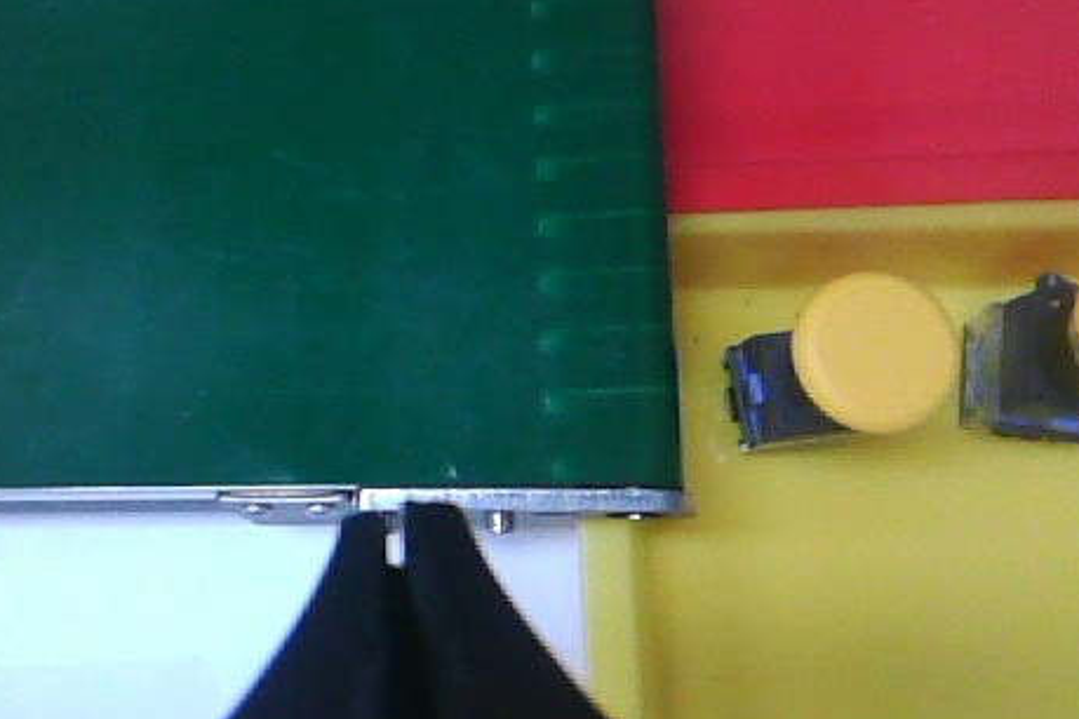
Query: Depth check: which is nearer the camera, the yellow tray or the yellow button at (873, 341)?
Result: the yellow button
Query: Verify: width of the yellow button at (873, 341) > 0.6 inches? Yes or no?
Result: yes
